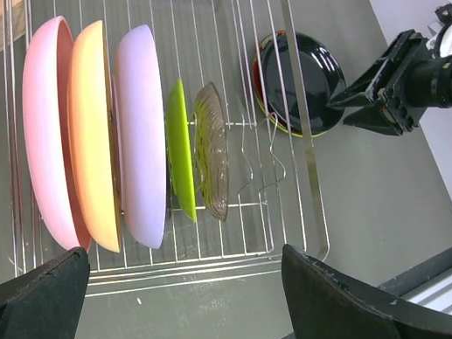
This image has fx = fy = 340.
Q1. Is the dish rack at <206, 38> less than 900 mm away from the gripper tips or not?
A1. yes

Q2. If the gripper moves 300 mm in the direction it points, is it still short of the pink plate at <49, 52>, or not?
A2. no

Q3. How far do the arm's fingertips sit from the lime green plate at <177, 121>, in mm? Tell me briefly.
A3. Roughly 184 mm.

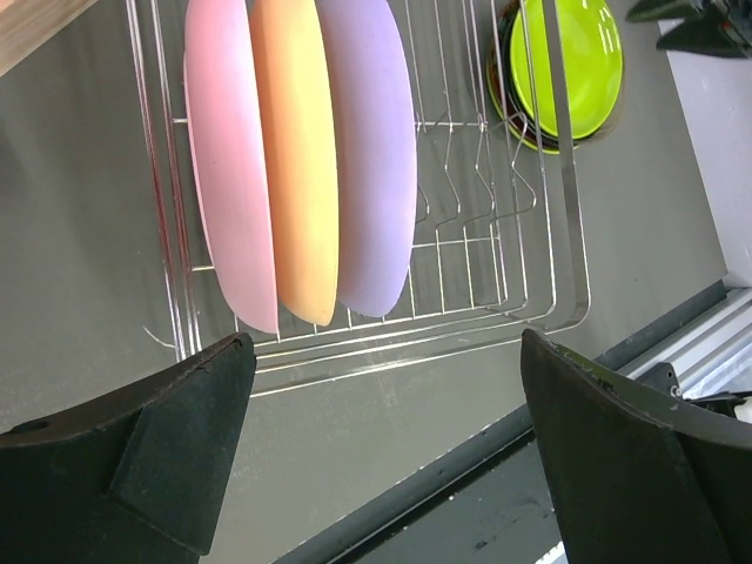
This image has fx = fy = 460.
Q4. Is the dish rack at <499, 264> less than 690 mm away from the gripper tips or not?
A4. yes

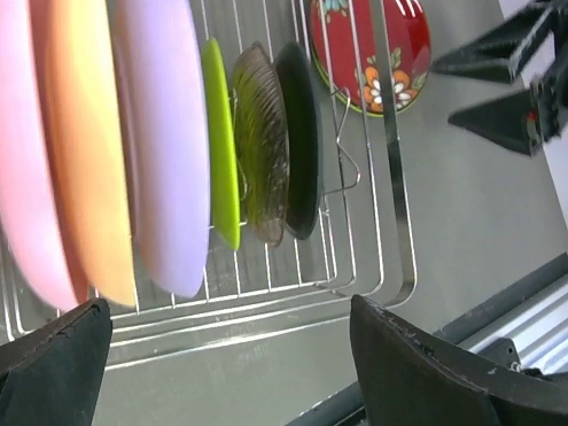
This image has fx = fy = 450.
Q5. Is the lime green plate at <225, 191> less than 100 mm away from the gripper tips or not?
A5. no

